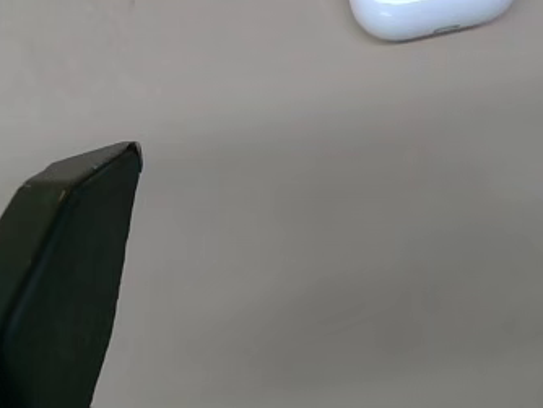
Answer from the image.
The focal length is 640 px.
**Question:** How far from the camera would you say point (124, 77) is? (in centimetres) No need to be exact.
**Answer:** 19 cm.

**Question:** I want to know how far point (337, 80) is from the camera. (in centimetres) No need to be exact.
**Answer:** 18 cm.

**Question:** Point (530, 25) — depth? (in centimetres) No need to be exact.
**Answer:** 18 cm.

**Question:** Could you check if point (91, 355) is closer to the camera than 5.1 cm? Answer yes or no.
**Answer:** No.

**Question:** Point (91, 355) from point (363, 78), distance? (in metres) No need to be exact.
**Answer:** 0.13 m.

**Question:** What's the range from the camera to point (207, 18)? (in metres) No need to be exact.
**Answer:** 0.19 m.

